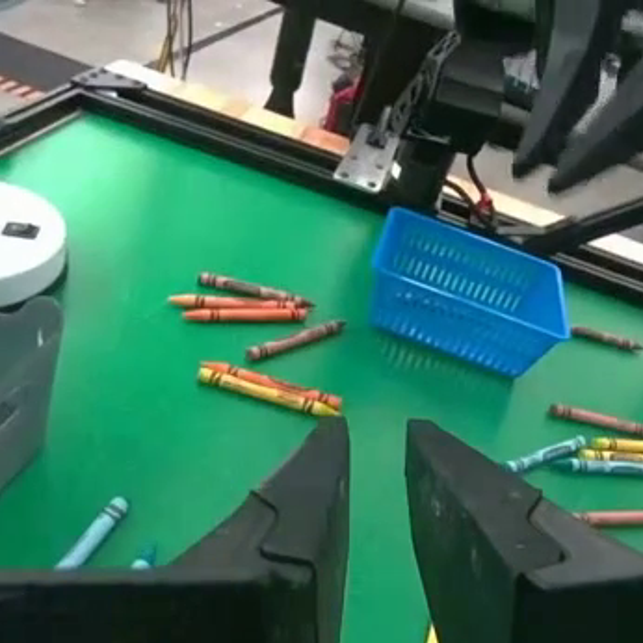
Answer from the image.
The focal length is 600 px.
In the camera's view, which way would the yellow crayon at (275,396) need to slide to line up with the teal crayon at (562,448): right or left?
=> right
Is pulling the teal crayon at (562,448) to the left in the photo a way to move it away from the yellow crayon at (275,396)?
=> no
